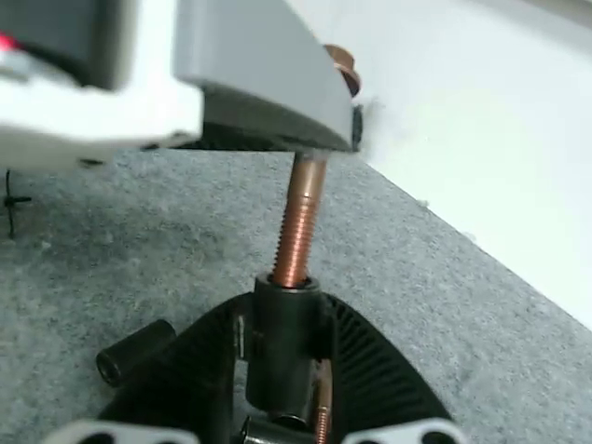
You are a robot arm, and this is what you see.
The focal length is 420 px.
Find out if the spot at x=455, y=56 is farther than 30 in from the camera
No.
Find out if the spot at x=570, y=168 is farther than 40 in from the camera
No.
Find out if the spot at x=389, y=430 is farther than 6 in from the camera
No.
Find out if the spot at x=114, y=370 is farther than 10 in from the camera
No.
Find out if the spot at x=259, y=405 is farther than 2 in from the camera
Yes.
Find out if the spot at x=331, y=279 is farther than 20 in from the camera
No.
